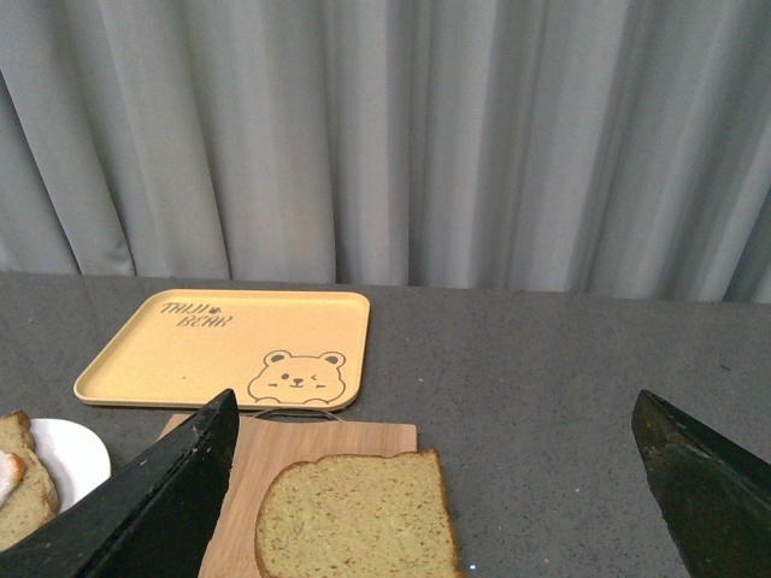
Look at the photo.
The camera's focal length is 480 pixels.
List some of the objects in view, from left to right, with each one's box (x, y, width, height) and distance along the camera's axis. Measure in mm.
gray curtain: [0, 0, 771, 302], 641 mm
brown bread slice: [0, 411, 59, 139], 353 mm
white plate: [31, 419, 80, 93], 410 mm
yellow tray: [73, 289, 297, 122], 588 mm
wooden cutting board: [199, 417, 218, 161], 434 mm
brown bread slice: [255, 449, 209, 129], 358 mm

